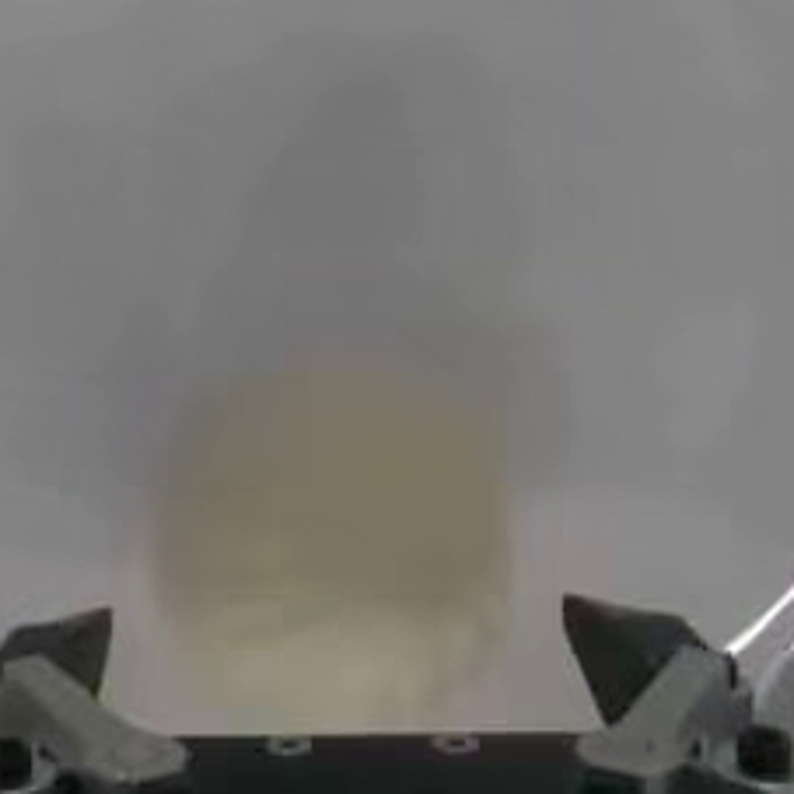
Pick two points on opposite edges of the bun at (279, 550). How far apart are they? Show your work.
Real size ≈ 8.5 cm
Edges: (154, 556), (504, 540)
Size in pixels = √((504 - 154)² + (556 - 540)²) = 350 px
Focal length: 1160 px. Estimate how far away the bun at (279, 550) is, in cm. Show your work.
Depth = focal length × real size / size in pixels = 1160 × 8.5 / 350 = 28.2 cm
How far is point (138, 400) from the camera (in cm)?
25.4
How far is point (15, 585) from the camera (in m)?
0.25
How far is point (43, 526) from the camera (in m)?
0.25
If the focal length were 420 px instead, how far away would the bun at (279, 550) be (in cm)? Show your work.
Depth = focal length × real size / size in pixels = 420 × 8.5 / 350 = 10.2 cm
